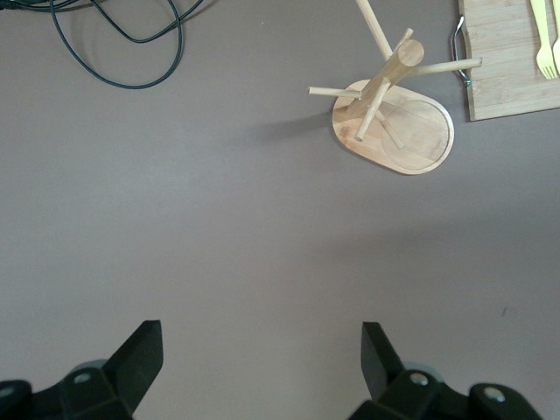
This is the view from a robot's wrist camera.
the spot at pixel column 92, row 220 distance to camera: 63 cm
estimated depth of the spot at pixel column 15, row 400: 10 cm
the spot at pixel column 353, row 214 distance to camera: 62 cm
